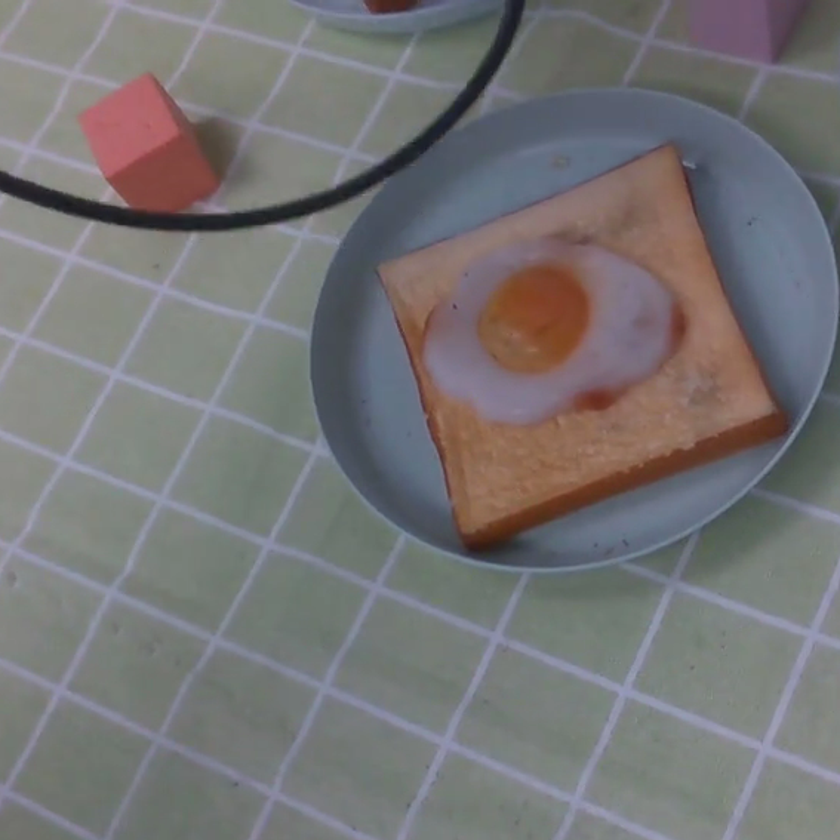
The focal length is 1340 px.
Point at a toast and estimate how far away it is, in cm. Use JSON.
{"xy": [529, 471], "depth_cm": 44.8}
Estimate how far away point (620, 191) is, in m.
0.48
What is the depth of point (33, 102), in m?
0.59
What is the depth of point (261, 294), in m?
0.53
